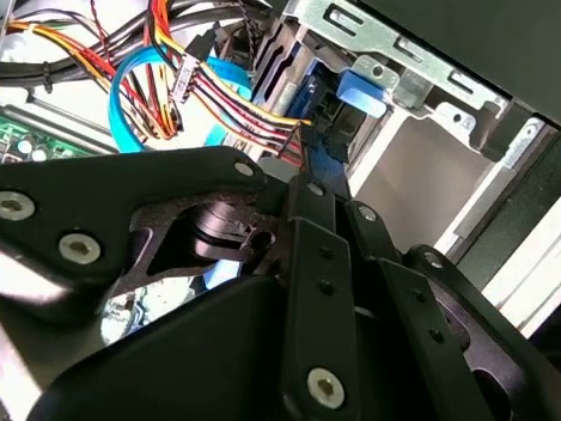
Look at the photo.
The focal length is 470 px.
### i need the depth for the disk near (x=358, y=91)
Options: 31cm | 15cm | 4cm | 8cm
15cm

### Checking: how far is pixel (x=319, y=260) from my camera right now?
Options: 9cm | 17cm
9cm

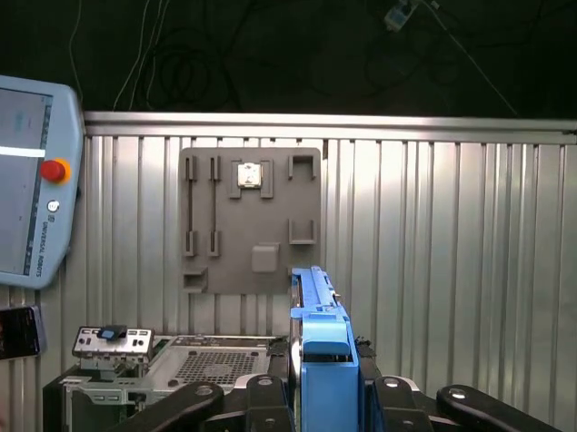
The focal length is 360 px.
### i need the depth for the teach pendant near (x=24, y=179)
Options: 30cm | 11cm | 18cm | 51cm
51cm

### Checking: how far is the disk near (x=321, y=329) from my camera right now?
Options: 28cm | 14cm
14cm

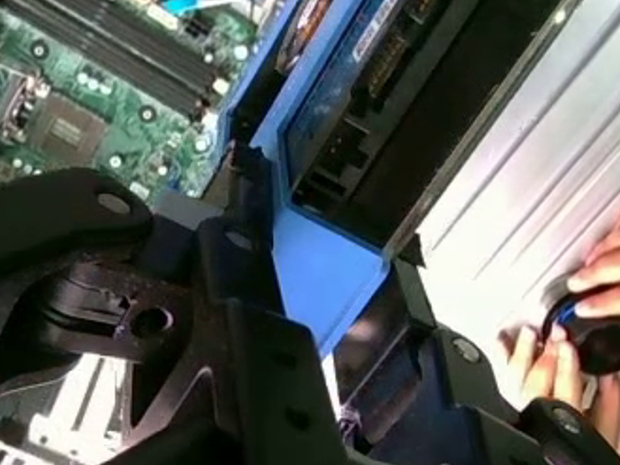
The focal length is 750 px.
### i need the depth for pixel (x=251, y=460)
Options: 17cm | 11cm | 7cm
7cm

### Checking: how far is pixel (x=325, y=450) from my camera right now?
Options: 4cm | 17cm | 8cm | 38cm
8cm

